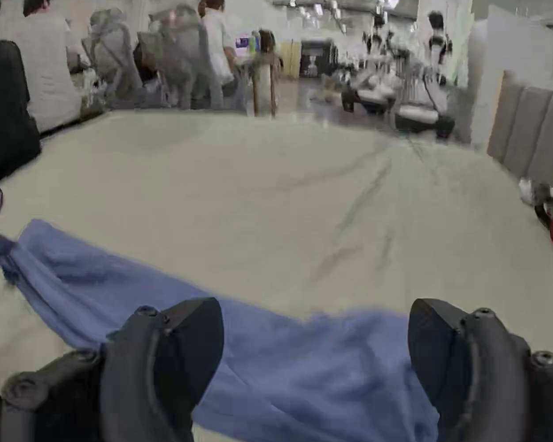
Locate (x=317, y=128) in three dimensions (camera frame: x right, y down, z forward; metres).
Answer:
(0.153, -0.355, 0.909)

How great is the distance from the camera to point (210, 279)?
0.330 meters

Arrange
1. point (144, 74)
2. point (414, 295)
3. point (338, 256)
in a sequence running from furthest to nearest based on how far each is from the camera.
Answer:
point (144, 74)
point (338, 256)
point (414, 295)

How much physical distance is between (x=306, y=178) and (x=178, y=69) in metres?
1.134

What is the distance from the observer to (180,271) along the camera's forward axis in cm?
33.8

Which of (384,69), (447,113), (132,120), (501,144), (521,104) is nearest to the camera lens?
(521,104)

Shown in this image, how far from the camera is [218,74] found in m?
1.281

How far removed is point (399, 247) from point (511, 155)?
73.7cm

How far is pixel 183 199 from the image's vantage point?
48.5cm

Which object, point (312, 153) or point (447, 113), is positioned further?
point (447, 113)

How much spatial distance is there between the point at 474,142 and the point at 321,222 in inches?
119.36

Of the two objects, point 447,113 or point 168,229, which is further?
point 447,113

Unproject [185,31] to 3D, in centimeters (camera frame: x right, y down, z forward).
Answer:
(-49.7, -90.5, 96.9)

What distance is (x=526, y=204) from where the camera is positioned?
45.6cm

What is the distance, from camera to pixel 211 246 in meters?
0.382

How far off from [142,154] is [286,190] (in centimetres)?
47.3

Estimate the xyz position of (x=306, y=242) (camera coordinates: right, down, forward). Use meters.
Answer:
(0.046, 0.034, 0.392)

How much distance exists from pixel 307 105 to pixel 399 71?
1.533 metres

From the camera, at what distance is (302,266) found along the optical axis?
0.350m

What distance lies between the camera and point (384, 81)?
320.5cm

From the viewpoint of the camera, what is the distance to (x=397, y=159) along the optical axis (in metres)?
0.671

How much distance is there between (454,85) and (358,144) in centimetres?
289.3

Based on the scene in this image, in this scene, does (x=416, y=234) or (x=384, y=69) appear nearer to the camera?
(x=416, y=234)
